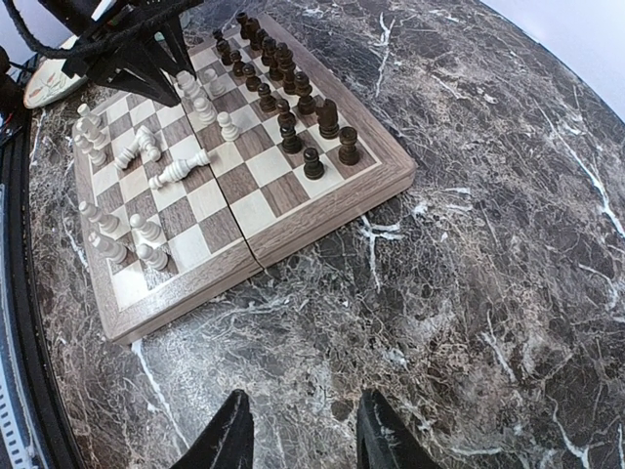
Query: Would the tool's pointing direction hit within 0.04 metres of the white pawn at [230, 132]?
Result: no
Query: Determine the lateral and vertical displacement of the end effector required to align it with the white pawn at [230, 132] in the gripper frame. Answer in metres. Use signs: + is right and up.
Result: -0.064, 0.048
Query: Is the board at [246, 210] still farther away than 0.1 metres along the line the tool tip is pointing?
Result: yes
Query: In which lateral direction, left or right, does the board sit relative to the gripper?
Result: left
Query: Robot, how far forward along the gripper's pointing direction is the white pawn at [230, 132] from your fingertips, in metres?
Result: 0.227
